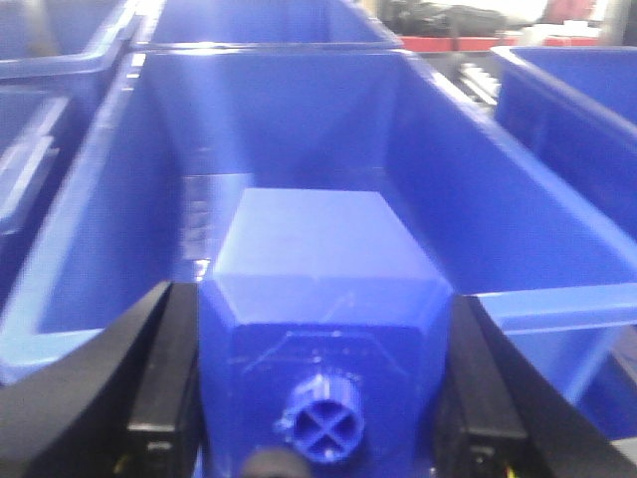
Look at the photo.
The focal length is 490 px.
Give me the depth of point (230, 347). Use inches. 3.0 inches
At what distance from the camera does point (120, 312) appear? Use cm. 35.4 centimeters
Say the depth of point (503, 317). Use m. 0.249 meters
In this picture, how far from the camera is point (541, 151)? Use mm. 574 millimeters
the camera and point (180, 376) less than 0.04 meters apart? no
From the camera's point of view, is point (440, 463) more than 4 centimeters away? yes
